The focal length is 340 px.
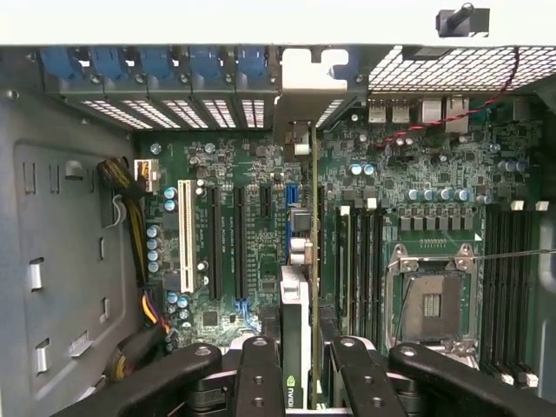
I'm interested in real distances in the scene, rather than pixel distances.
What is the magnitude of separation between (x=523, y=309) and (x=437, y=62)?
0.232 metres

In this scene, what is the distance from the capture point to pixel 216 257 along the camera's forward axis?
0.880 feet

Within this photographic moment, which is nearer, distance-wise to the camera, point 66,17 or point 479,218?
point 66,17

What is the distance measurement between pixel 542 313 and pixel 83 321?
342 millimetres

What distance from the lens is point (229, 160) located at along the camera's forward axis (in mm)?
267

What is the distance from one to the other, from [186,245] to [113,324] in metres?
0.072

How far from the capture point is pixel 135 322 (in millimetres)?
261

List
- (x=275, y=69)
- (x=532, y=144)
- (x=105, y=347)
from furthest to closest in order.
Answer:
(x=532, y=144), (x=105, y=347), (x=275, y=69)

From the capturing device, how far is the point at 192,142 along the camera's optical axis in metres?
0.265

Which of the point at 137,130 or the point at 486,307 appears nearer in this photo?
the point at 137,130

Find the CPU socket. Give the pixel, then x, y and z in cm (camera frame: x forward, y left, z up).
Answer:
(433,305), at (28.0, -12.9, -7.6)

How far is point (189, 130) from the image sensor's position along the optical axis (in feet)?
0.867

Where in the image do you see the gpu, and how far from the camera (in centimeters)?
(295,329), 13.2 centimeters

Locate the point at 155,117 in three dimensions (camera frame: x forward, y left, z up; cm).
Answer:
(21.3, 7.6, 5.9)

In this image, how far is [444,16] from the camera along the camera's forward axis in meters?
0.120

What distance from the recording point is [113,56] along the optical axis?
0.141 m

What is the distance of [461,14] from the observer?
0.119 metres

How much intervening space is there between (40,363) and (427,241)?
0.265 m

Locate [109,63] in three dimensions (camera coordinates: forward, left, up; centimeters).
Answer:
(14.3, 7.1, 6.3)
